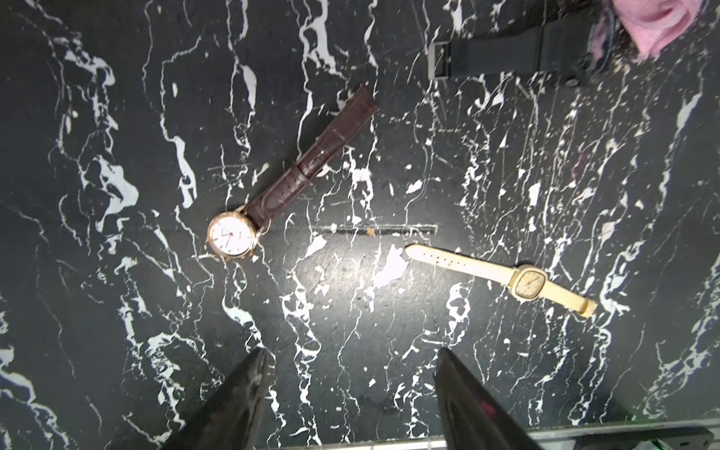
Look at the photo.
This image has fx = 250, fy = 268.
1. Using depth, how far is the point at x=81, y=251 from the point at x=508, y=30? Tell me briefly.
Around 37.4cm, point to point.
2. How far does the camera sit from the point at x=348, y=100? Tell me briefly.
Roughly 19.1cm from the viewpoint.
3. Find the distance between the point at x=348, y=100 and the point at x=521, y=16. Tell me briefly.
Straight line: 13.8cm.
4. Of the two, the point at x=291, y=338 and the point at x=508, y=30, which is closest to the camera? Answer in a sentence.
The point at x=508, y=30 sits closer.
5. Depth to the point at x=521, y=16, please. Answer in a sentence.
It's roughly 18.4cm from the lens.
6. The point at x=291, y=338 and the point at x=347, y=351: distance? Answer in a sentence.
My estimate is 5.9cm.
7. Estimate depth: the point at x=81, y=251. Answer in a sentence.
It's about 20.7cm away.
